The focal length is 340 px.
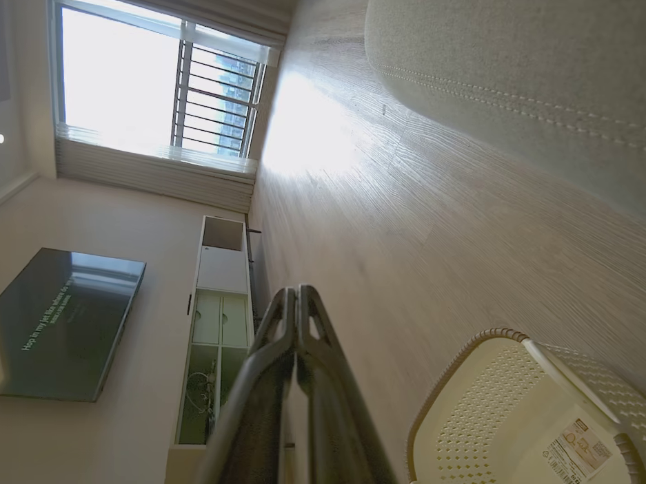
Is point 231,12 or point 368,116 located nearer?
point 368,116

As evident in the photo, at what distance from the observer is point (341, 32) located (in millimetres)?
1584

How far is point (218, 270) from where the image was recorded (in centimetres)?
208.3

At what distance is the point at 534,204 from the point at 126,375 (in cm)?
197.3

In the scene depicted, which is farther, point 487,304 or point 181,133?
point 181,133

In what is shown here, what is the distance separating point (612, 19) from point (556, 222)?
1.495ft

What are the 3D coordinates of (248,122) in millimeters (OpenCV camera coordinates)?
(-780, -1253, 3538)

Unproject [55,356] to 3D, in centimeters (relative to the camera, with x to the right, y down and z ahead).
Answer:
(-135.9, 58.5, 161.6)

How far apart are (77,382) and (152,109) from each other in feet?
8.945

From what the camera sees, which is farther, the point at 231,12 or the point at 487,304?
the point at 231,12

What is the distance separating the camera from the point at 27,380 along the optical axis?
147.3cm

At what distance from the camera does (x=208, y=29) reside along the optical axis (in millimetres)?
3077

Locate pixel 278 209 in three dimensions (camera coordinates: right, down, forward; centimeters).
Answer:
(-30.7, -22.1, 236.8)

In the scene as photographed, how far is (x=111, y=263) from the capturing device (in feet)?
7.568

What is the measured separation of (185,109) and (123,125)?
2.153 ft

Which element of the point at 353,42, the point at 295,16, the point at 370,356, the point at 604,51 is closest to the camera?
the point at 604,51

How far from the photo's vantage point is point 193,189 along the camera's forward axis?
3540 millimetres

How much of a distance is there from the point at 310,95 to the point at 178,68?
1982 millimetres

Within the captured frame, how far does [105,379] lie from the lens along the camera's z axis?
1.640 meters

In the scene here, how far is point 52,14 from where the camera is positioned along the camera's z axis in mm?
2687

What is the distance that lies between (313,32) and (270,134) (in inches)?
44.25

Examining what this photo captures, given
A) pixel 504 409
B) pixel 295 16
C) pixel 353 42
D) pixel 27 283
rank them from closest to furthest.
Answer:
pixel 504 409
pixel 353 42
pixel 27 283
pixel 295 16

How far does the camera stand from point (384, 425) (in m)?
0.852
